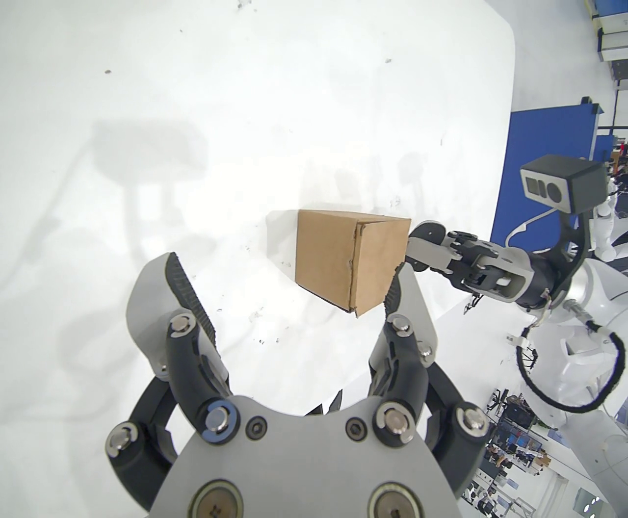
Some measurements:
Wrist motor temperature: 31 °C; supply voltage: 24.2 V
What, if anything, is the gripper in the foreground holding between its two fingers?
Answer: Nothing, its fingers are open
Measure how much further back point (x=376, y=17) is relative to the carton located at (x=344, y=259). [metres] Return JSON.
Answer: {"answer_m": 0.04}
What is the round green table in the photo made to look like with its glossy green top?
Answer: The table's surface is actually white, not green.
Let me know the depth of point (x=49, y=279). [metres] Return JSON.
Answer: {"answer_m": 0.15}
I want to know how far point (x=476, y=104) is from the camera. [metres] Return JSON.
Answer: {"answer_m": 0.39}
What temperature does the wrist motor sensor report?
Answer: The wrist motor temperature is 31 °C.
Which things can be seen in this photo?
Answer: A cardboard box on a white table, gripper fingers, another robot arm with a camera mounted on it, a blue panel and a cluttered room in the background.
